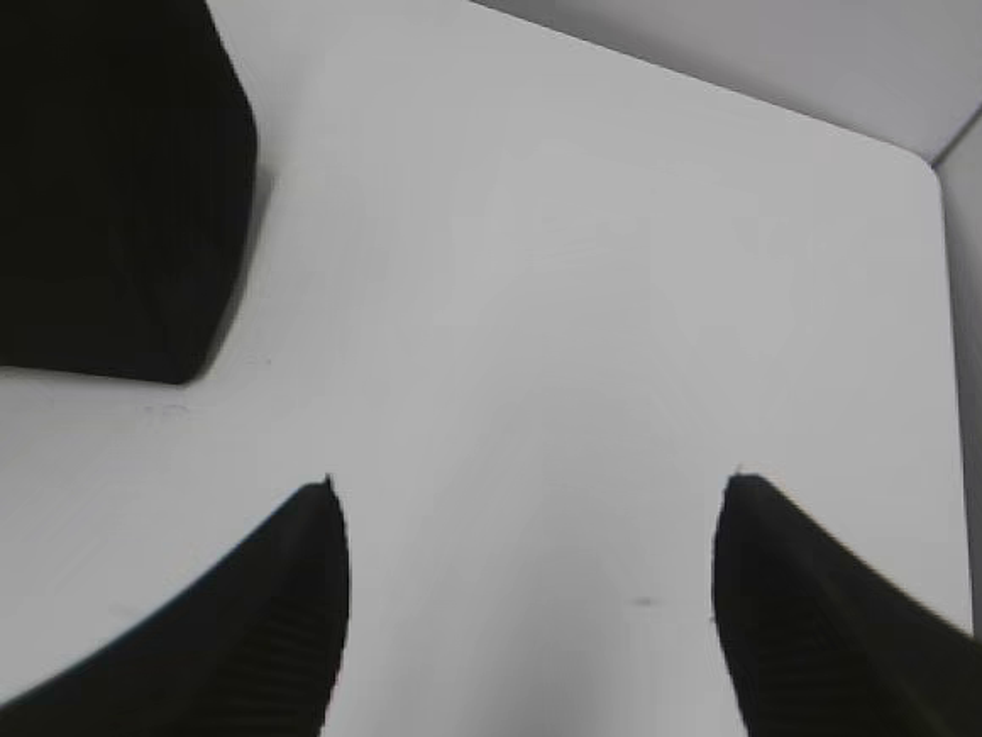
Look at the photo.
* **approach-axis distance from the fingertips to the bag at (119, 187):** 228 mm.
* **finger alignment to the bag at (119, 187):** 157 mm to the left, 6 mm up.
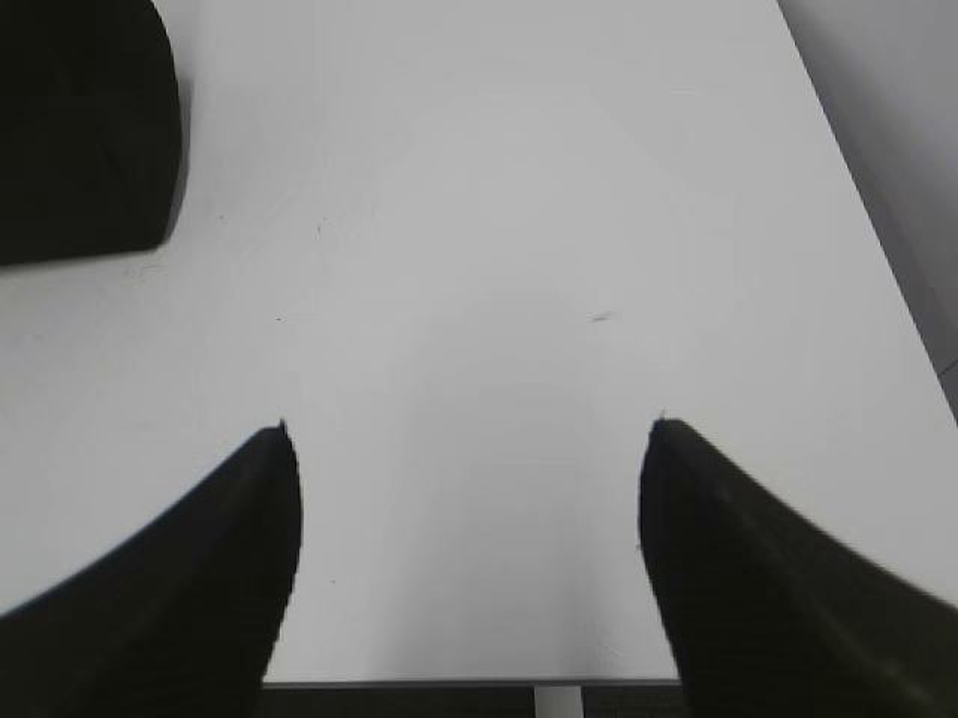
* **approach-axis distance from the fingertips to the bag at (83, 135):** 258 mm.
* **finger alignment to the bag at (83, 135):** 178 mm to the left, 14 mm up.
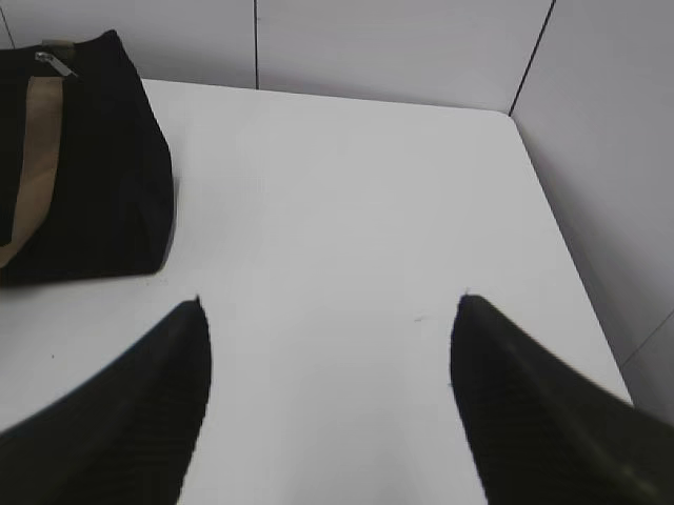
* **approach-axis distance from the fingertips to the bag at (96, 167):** 317 mm.
